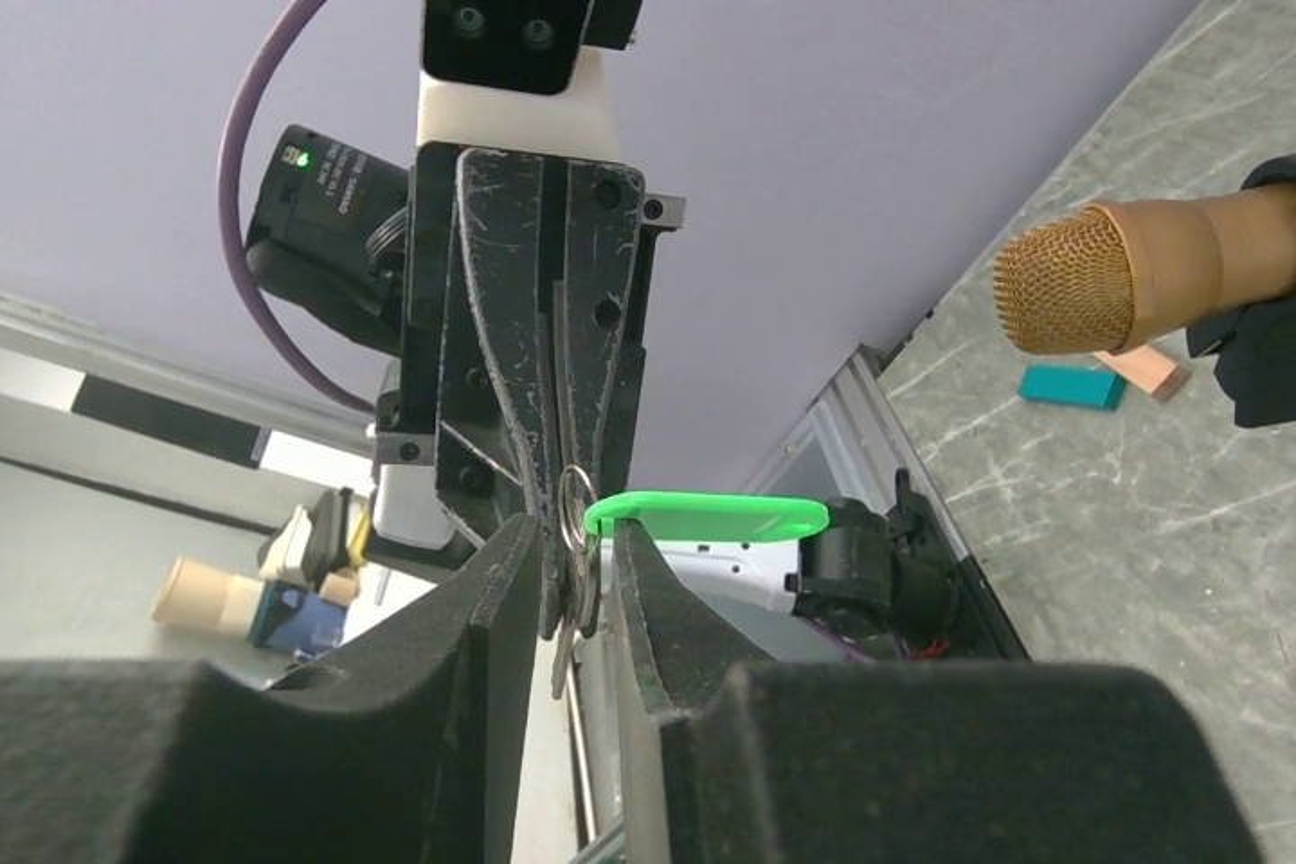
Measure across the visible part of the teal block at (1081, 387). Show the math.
Actual size ≈ 7.1 cm
Opposite edges: (1022, 381), (1122, 392)
Apparent size = √((1122 − 1022)² + (392 − 381)²) = 101 px
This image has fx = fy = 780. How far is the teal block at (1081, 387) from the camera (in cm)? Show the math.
Depth = focal length × actual size ÷ apparent size = 780 × 7.1 ÷ 101 = 54.8 cm
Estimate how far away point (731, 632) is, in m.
0.088
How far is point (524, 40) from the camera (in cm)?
20.7
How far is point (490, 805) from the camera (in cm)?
8.6
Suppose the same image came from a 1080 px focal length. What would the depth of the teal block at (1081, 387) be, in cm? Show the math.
Depth = focal length × actual size ÷ apparent size = 1080 × 7.1 ÷ 101 = 75.9 cm
